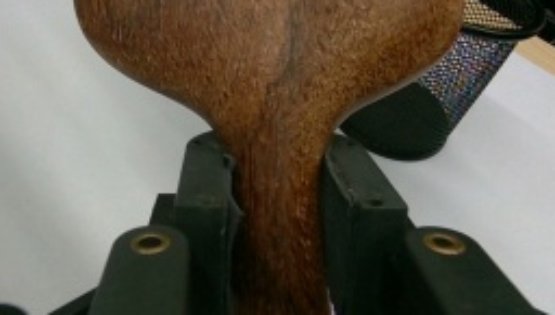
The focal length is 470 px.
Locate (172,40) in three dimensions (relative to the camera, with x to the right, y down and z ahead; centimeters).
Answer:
(-1.8, -2.0, 7.7)

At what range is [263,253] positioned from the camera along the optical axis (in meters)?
0.079

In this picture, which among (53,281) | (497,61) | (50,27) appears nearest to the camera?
(53,281)

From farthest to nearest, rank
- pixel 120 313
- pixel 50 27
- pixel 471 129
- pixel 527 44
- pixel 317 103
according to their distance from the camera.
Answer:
pixel 527 44, pixel 471 129, pixel 50 27, pixel 317 103, pixel 120 313

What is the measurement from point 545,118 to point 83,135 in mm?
324

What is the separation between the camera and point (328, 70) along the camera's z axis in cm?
7.8

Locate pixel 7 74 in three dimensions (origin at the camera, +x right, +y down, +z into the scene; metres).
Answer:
(-0.160, -0.049, 0.263)

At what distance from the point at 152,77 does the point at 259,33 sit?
0.020m

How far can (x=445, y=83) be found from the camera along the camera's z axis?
0.255 metres

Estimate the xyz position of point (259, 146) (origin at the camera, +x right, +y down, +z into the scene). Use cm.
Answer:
(-0.3, -0.2, 7.7)

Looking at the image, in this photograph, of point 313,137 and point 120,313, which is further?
point 313,137

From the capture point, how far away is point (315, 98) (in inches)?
3.05

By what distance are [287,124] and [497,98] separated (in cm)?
33.4

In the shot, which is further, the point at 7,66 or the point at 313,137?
the point at 7,66

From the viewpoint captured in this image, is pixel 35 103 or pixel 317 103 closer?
pixel 317 103

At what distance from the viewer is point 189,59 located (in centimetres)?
7.7

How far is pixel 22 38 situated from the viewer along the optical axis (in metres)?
0.286

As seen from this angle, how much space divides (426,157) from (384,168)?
0.031m

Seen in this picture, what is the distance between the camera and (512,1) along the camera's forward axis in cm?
26.7

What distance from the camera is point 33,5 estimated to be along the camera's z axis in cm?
30.8

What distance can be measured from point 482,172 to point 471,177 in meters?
0.010

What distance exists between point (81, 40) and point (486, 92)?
0.970 ft

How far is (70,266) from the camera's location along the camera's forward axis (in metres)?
0.202
